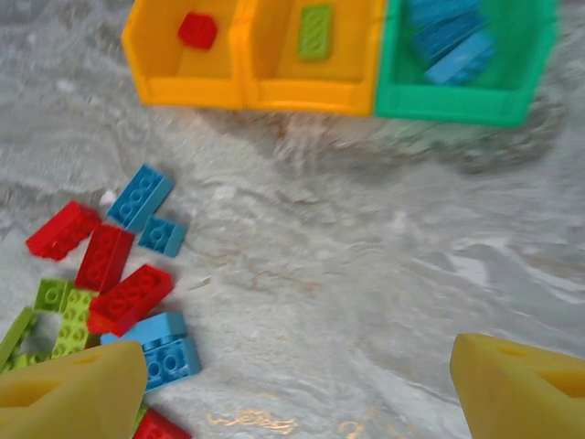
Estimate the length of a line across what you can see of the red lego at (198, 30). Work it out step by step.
Actual size ≈ 4.0 cm
Edge pixels: (181, 24), (215, 36)
Apparent size = sqrt((215 - 181)^2 + (36 - 24)^2) = 36 px
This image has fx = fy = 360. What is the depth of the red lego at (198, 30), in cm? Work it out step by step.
Distance = focal length * actual size / apparent size = 360 * 4.0 / 36 = 40.0 cm
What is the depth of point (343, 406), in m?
0.284
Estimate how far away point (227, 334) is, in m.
0.318
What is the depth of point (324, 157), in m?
0.347
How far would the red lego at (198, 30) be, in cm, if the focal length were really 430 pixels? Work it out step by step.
Distance = focal length * actual size / apparent size = 430 * 4.0 / 36 = 47.8 cm
